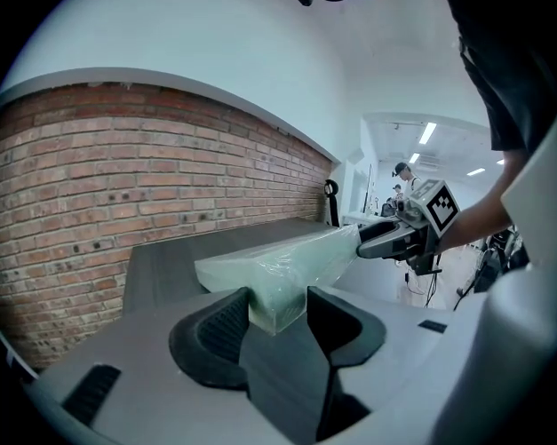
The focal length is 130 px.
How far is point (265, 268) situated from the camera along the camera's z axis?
102 mm

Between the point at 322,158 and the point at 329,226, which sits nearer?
the point at 329,226

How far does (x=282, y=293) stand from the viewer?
10.3 centimetres

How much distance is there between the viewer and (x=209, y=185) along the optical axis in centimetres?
61.6

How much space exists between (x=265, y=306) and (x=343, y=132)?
1912mm

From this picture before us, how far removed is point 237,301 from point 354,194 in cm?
271.7

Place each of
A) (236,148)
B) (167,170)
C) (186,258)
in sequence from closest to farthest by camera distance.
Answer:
(186,258) → (167,170) → (236,148)

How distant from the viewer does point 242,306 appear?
0.303 ft

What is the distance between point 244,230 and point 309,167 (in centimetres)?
89.7

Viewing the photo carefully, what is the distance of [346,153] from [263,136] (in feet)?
3.830

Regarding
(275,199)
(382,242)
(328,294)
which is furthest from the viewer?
(275,199)

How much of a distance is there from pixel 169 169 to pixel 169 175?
0.089ft

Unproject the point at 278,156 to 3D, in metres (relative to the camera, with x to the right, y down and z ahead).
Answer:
(-0.001, -0.476, 0.913)

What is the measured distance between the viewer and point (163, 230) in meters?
0.497

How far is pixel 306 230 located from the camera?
873mm

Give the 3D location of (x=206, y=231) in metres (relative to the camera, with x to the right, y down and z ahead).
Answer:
(-0.377, 0.047, 0.657)

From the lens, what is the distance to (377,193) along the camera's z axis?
4834 millimetres

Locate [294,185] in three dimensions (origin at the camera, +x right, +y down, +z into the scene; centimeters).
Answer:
(13.6, -31.9, 111.7)

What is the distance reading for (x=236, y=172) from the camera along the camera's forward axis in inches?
28.02

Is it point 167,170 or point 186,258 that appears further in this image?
point 167,170

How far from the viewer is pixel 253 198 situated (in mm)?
838

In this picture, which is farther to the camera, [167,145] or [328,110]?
[328,110]

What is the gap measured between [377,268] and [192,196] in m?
0.872
